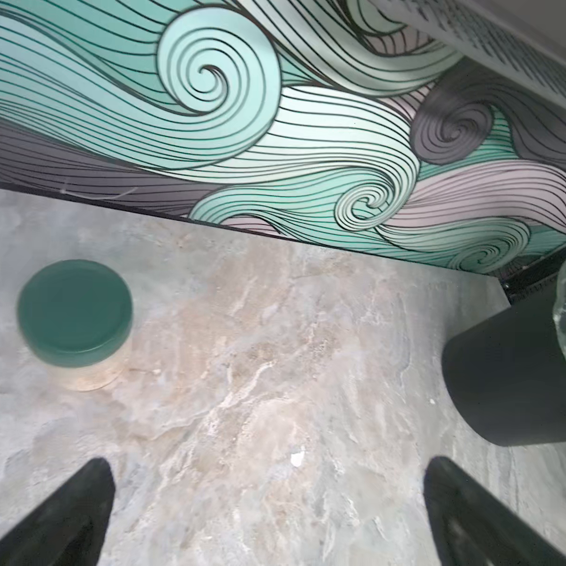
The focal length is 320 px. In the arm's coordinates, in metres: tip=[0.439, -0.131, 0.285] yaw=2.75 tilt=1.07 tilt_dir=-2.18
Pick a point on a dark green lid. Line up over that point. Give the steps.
Dark green lid: at (73, 309)
Spot straight below the gripper: (167, 494)
Gap right in the image ≈ -0.102 m
Gap up in the image ≈ 0.115 m
Image right, in the arm's axes = (cos(yaw), sin(yaw)) = (cos(2.75), sin(2.75)) = (-0.924, 0.382)
Image up, in the arm's axes = (-sin(yaw), cos(yaw)) = (-0.382, -0.924)
Move = gap right × image right + gap up × image up = -0.102 × (-0.924, 0.382) + 0.115 × (-0.382, -0.924) = (0.050, -0.145) m
Goal = tip + move = (0.439, -0.131) + (0.050, -0.145) = (0.489, -0.276) m
Length of the move = √(0.050² + (-0.145)²) = 0.153 m
Lined up before moving (within 0.02 m)? 0.153 ≥ 0.02, so no
